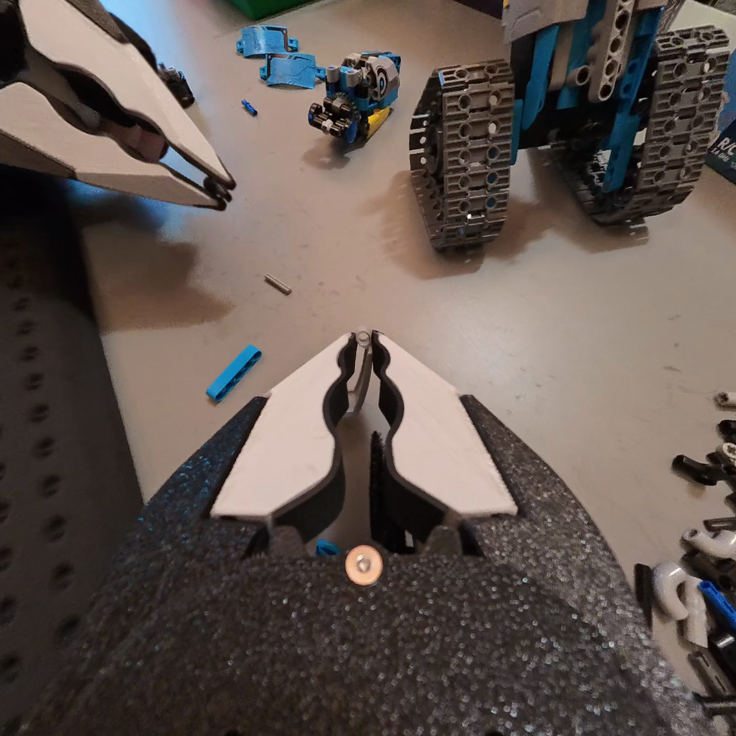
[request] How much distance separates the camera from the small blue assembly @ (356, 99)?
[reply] Depth: 25.0 cm.
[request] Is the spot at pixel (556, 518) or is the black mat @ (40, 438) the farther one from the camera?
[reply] My answer is the black mat @ (40, 438).
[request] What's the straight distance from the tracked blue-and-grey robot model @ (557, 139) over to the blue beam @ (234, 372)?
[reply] That's roughly 23.0 cm.
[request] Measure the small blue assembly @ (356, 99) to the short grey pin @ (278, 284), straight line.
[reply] Approximately 17.2 cm.
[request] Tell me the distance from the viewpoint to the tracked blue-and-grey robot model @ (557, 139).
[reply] Roughly 17.6 cm.
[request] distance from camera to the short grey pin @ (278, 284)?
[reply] Its depth is about 21.4 cm.
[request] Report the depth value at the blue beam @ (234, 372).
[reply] The blue beam @ (234, 372) sits about 18.4 cm away.
